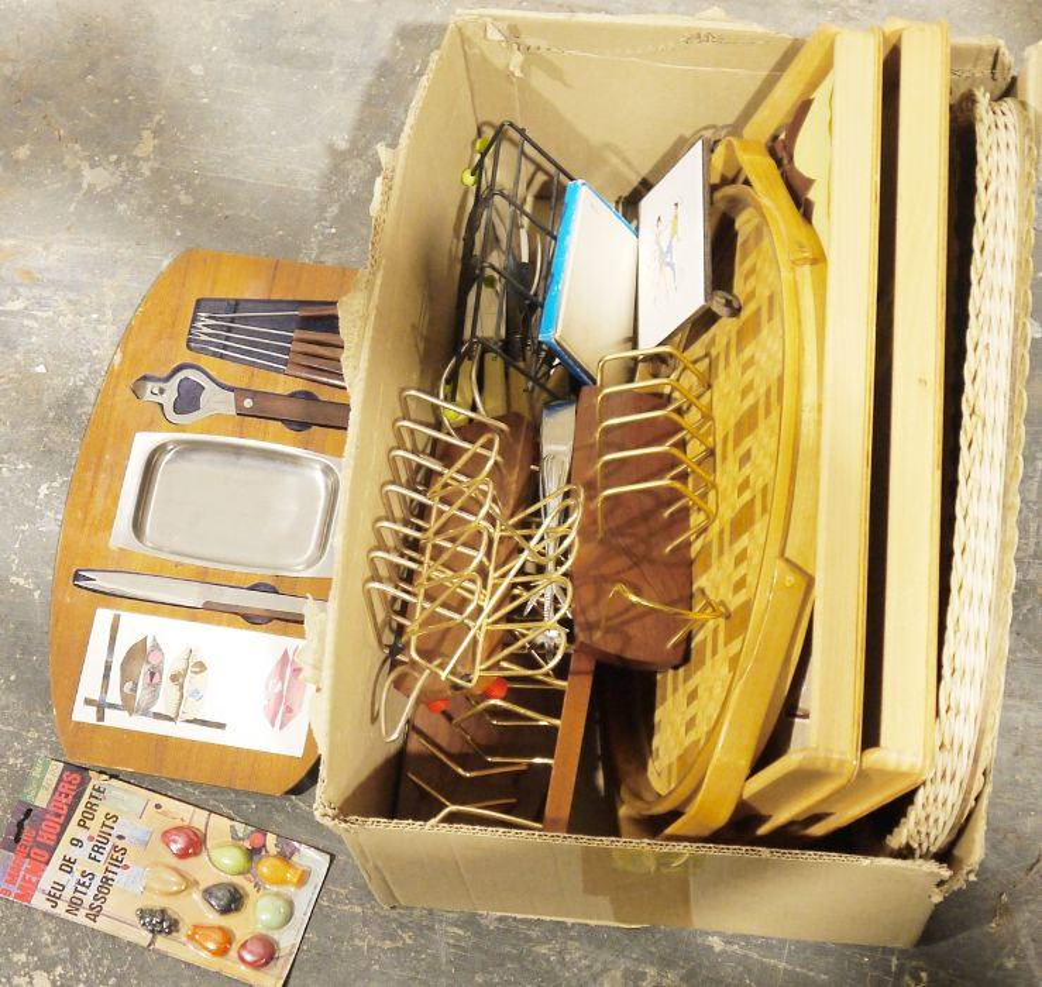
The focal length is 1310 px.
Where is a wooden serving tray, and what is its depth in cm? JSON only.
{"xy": [102, 499], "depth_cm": 106.1}
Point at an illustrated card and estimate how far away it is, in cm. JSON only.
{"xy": [193, 683], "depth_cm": 103.6}
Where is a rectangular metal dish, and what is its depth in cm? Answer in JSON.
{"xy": [229, 505], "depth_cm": 106.3}
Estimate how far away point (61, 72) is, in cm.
129.7
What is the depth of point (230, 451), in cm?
106.9
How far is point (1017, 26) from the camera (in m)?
1.224
